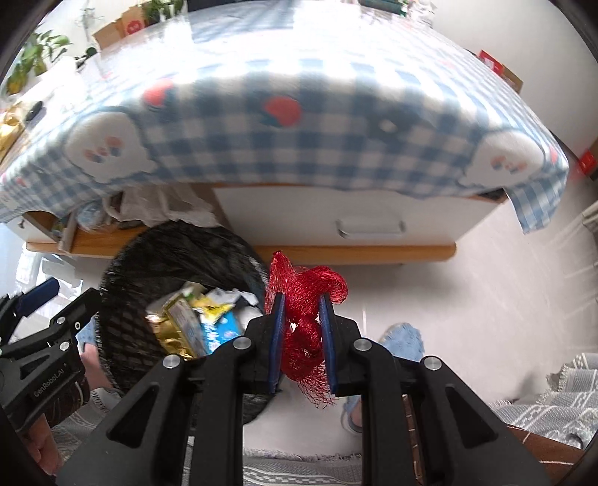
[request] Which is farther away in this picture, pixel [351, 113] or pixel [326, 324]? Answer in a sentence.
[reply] When pixel [351, 113] and pixel [326, 324] are compared by camera distance, the farther is pixel [351, 113].
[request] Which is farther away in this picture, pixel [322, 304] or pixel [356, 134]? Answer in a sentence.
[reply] When pixel [322, 304] and pixel [356, 134] are compared by camera distance, the farther is pixel [356, 134].
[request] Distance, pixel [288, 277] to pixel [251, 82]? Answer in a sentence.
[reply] The real-world distance between pixel [288, 277] and pixel [251, 82] is approximately 112 millimeters.
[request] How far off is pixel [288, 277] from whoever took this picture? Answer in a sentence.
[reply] The camera depth at pixel [288, 277] is 129 millimeters.
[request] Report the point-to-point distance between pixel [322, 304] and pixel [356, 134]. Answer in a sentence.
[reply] The distance from pixel [322, 304] to pixel [356, 134] is 104 millimeters.
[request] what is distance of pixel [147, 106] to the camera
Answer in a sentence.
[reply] Relative to the camera, pixel [147, 106] sits at a depth of 98 millimeters.
